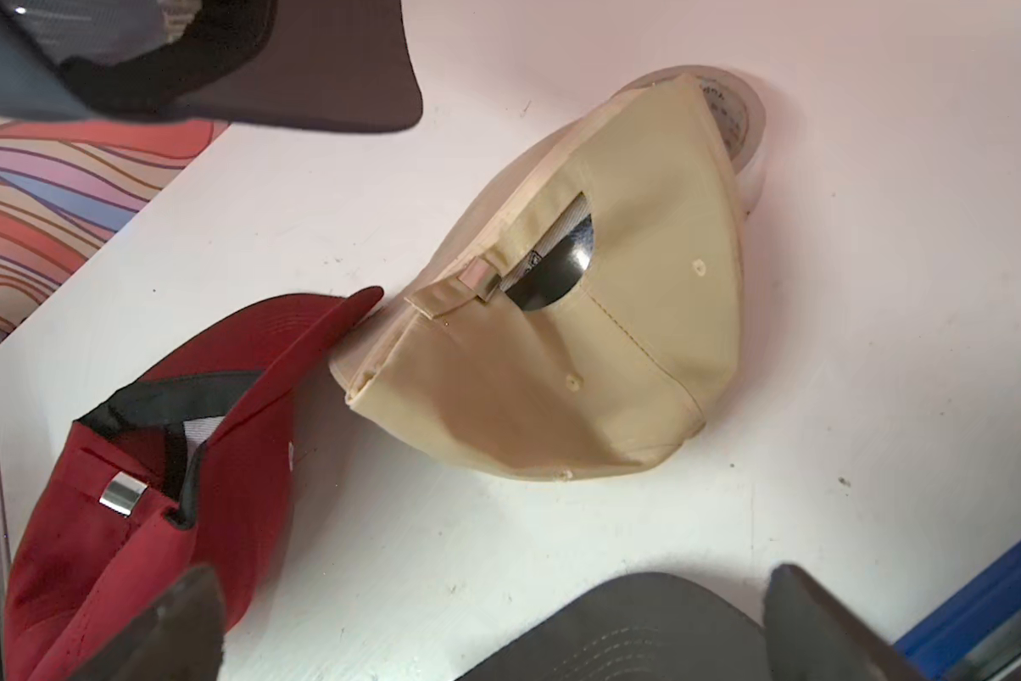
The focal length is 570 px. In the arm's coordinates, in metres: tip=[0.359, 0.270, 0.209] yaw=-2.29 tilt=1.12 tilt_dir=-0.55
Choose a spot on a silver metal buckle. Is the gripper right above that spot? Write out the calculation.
Silver metal buckle: pixel (121, 494)
Going straight down, the gripper lands at: (644, 672)
Gap right in the image: about -0.282 m
Gap up in the image: about 0.080 m
Image right, in the arm's axes = (cos(yaw), sin(yaw)) = (cos(-2.29), sin(-2.29)) = (-0.659, -0.752)
Image up, in the arm's axes = (-sin(yaw), cos(yaw)) = (0.752, -0.659)
Move = gap right * image right + gap up * image up = -0.282 * (-0.659, -0.752) + 0.080 * (0.752, -0.659) = (0.246, 0.159) m
Target = tip + move = (0.359, 0.270) + (0.246, 0.159) = (0.605, 0.429) m
Length of the move = sqrt(0.246^2 + 0.159^2) = 0.293 m
Lined up (within 0.02 m)? 0.293 >= 0.02, so no
